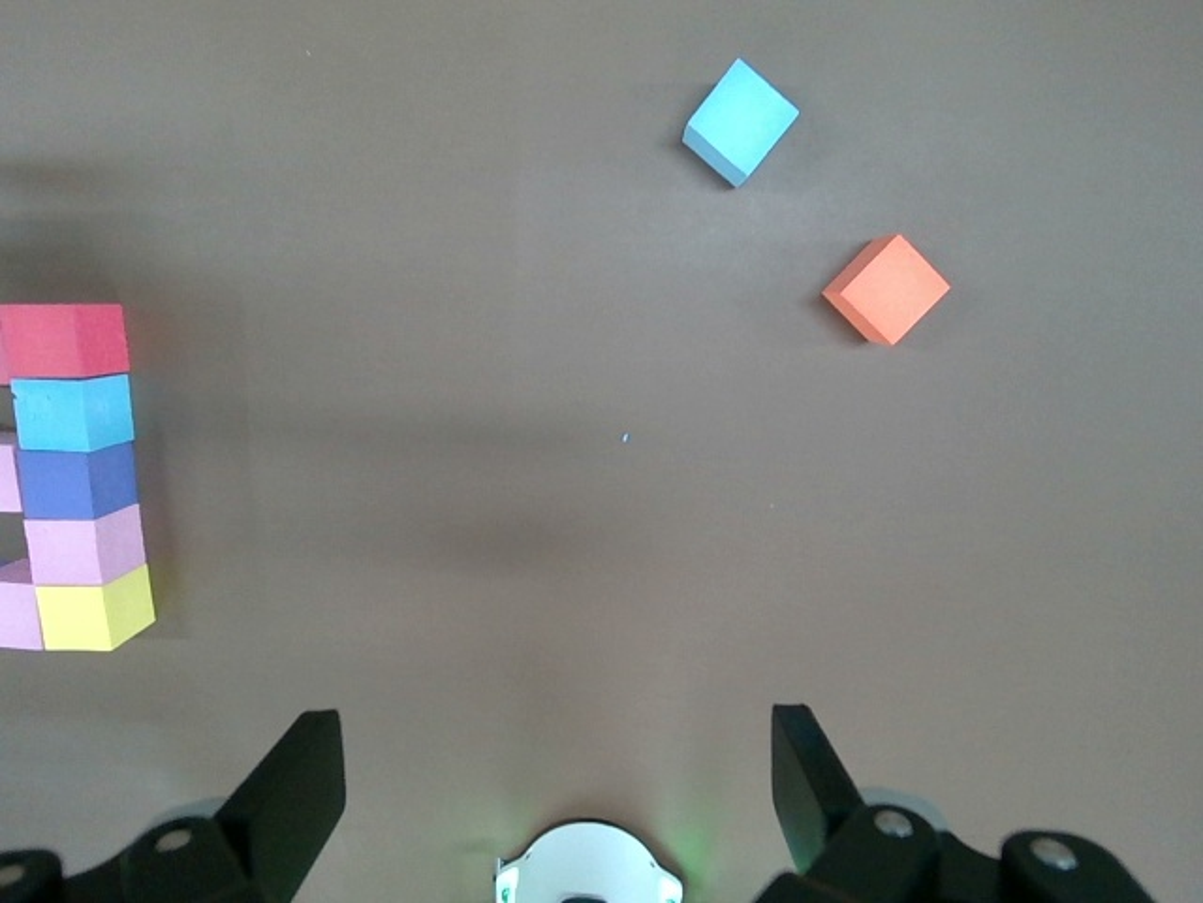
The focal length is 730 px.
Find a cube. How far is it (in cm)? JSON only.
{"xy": [888, 286], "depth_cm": 55.7}
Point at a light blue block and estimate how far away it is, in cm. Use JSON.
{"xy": [745, 117], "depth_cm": 53.6}
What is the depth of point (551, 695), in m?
0.701
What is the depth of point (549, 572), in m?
0.677
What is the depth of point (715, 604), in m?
0.677
